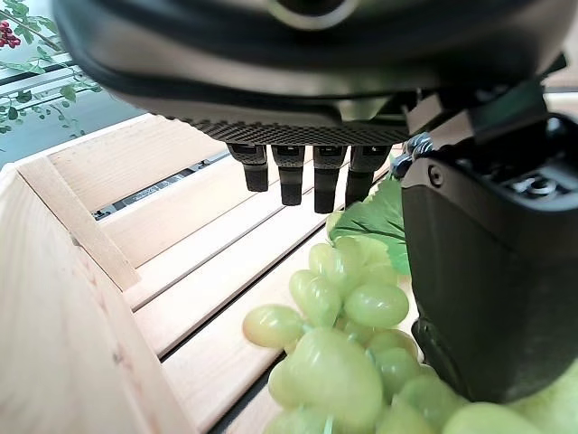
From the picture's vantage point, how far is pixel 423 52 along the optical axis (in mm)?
44

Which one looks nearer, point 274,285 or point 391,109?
point 391,109

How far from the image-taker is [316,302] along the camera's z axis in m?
0.133

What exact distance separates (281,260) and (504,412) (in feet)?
0.608

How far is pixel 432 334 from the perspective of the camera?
0.087 meters

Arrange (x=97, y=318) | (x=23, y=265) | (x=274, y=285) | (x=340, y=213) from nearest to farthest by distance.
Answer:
(x=23, y=265)
(x=97, y=318)
(x=340, y=213)
(x=274, y=285)

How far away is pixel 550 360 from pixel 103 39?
110mm

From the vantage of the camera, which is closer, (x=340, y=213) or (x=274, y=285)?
(x=340, y=213)

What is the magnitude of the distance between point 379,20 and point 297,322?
132 mm

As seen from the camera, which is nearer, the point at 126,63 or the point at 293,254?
the point at 126,63

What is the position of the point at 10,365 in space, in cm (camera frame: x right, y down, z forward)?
(-7.1, 3.3, 6.5)

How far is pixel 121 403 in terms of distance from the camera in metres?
0.096

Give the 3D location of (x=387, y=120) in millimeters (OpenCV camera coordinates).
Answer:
(21, -26, 67)

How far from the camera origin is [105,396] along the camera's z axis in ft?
0.297

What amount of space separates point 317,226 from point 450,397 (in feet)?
0.611

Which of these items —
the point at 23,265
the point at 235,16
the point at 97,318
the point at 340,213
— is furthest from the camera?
the point at 340,213

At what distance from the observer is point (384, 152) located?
10.8cm

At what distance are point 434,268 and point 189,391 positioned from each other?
0.504 feet

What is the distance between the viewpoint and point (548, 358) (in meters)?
0.063

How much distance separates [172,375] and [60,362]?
4.01 inches

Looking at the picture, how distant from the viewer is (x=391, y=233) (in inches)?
6.36

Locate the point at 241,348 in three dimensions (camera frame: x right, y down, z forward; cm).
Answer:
(-3.8, 7.6, 17.2)

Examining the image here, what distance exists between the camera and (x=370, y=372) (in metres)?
0.100
